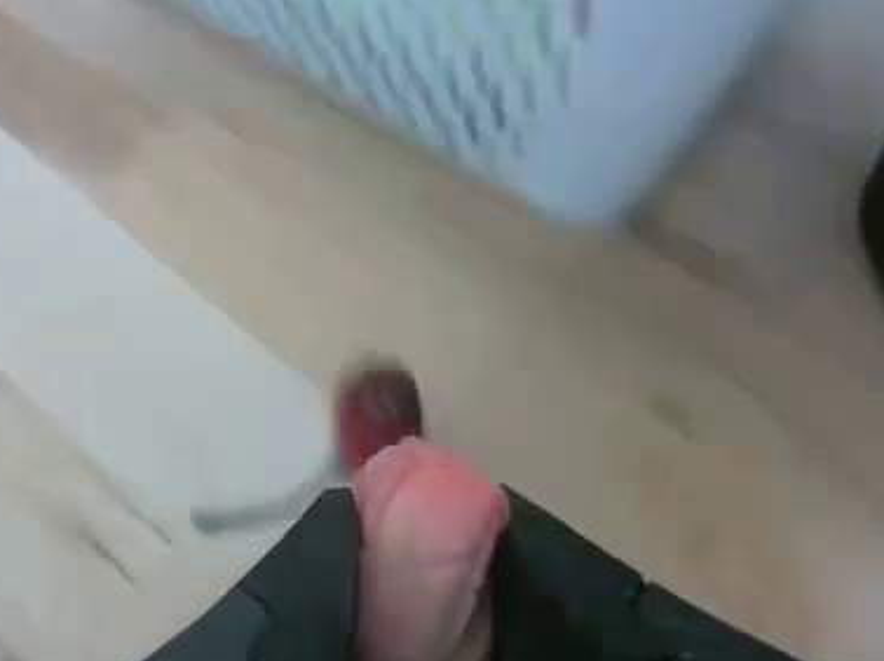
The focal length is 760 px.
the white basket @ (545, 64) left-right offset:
28 mm to the right
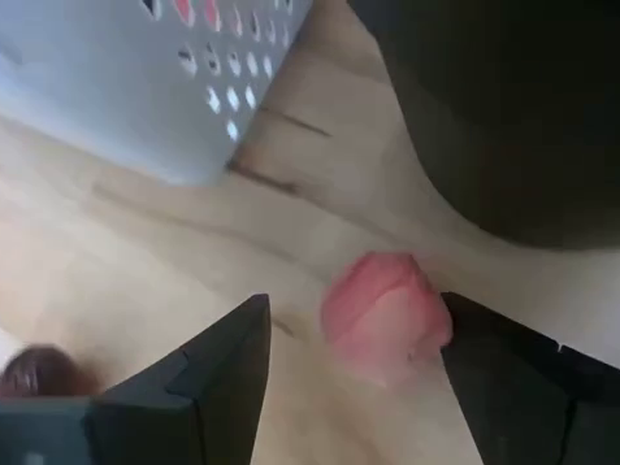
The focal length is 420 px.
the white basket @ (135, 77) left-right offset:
45 mm to the left
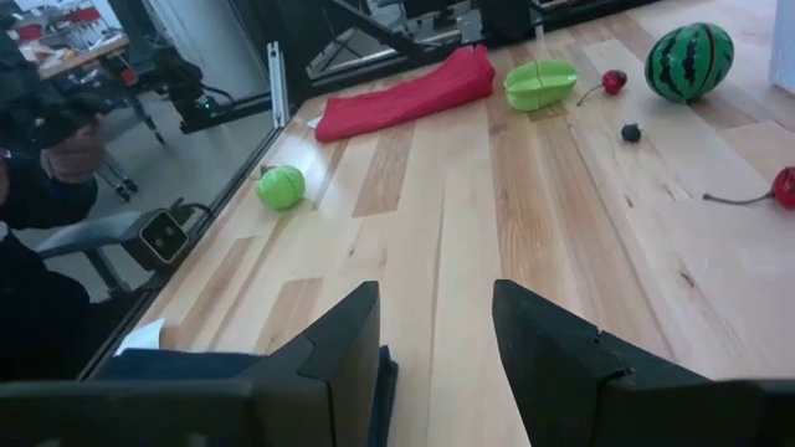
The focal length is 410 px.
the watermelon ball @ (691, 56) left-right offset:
228 mm to the right
